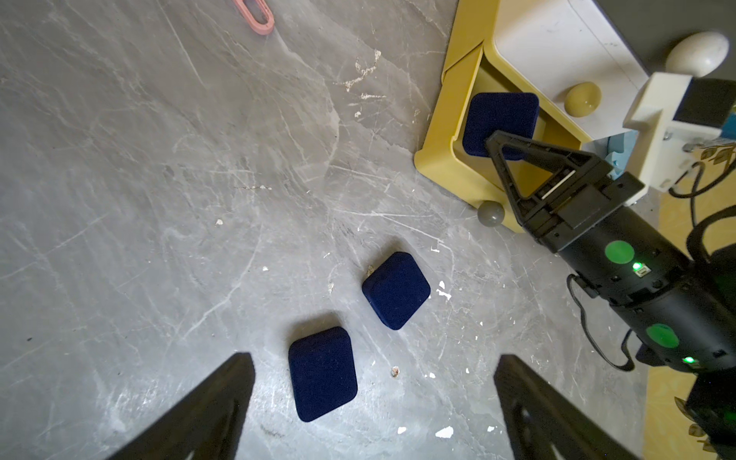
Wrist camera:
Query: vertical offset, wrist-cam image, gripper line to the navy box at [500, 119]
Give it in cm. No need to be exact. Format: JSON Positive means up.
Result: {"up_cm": 6}
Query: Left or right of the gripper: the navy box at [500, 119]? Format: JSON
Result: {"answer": "right"}
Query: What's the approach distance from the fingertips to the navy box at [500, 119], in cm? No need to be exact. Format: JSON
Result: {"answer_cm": 21}
